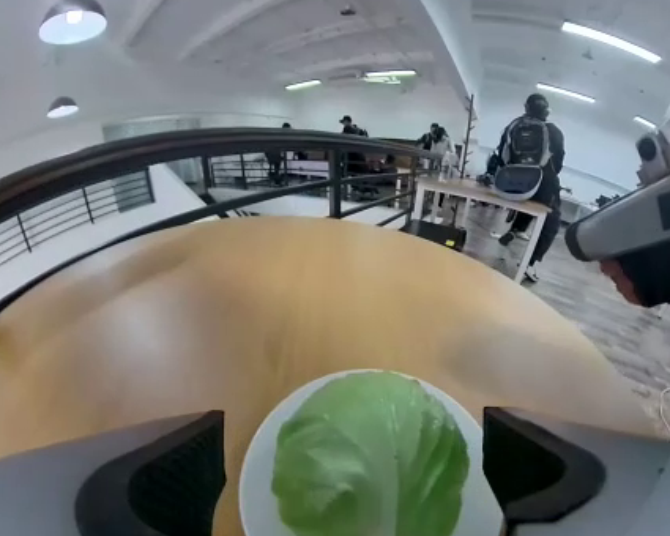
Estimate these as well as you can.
Prompt: How far back from the lens is the spot at column 491, row 117, in m? Reply in plain English.
Response: I'd estimate 4.60 m.

Prompt: Measure the spot at column 387, row 107 to the spot at column 346, row 335, straight line. I need it in m. Reply in plain English.
Response: The distance is about 6.70 m.

Prompt: So how far away from us is the spot at column 257, row 104 in this picture, in m? Reply in plain English.
Response: 5.49 m.

Prompt: how far away is the spot at column 494, row 89 from the camera in this shot
I need it in m. Reply in plain English.
Response: Approximately 4.29 m.

